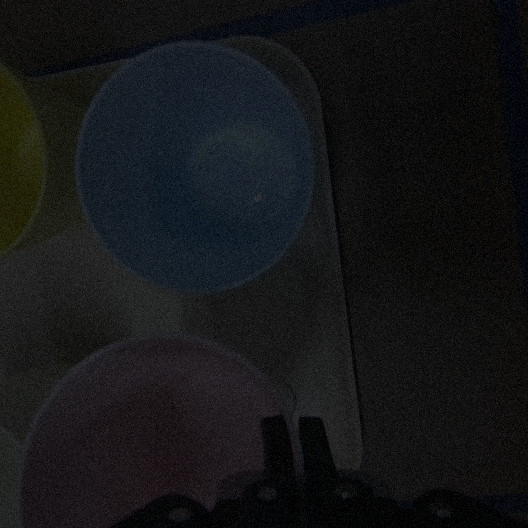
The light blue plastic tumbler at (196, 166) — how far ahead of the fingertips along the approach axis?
8.6 centimeters
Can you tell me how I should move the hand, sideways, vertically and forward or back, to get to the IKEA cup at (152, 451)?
5.3 centimeters left, then 2.3 centimeters down, then 4.4 centimeters forward
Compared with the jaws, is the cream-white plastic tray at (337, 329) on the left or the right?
right
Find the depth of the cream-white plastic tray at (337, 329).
23.8 centimeters
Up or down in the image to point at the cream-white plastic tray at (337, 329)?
up
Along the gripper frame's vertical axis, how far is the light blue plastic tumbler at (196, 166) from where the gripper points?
9.4 centimeters up
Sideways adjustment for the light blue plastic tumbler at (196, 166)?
3.9 centimeters left
